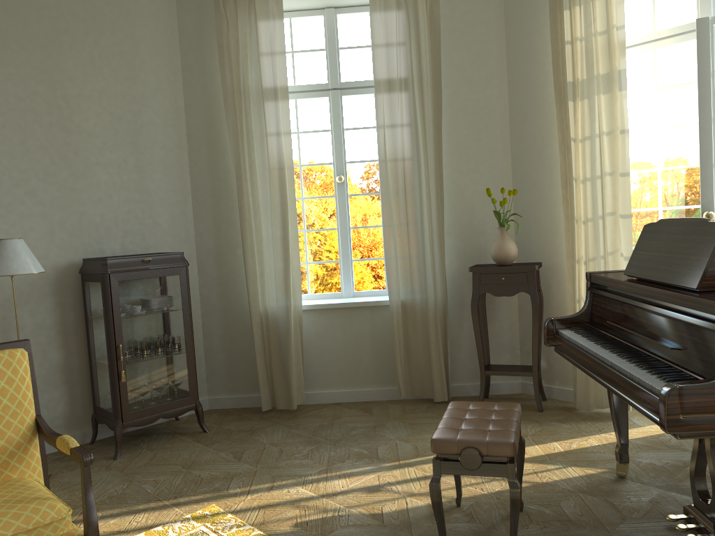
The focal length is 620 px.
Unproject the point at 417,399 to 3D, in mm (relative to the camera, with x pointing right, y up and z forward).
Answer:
(511, -1113, 5238)

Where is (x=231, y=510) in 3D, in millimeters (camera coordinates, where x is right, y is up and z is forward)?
(-683, -1314, 3354)

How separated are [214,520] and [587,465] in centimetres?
215

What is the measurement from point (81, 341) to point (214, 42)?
103 inches

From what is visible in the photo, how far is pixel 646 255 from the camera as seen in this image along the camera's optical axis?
2.91m

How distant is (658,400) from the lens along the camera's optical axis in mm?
2158

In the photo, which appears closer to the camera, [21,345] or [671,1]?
[21,345]

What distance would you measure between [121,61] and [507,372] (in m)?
3.85

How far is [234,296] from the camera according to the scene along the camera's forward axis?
17.3 ft

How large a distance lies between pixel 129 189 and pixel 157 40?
1.24 meters

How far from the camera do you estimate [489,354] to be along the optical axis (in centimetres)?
507

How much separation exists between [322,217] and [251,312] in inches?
43.1

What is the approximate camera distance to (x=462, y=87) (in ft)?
16.7

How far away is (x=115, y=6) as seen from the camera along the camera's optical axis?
479 centimetres

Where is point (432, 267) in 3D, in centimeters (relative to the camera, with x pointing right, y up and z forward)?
(61, 0, 501)

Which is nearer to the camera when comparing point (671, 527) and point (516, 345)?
point (671, 527)

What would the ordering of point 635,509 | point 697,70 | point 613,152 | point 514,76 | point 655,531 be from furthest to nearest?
point 514,76 → point 613,152 → point 697,70 → point 635,509 → point 655,531

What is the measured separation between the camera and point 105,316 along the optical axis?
167 inches

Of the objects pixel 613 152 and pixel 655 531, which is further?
pixel 613 152

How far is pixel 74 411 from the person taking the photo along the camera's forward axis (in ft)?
15.1

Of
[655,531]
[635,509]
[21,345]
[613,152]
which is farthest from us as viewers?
[613,152]

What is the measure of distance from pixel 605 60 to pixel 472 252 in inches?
69.3

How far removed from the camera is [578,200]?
453 centimetres
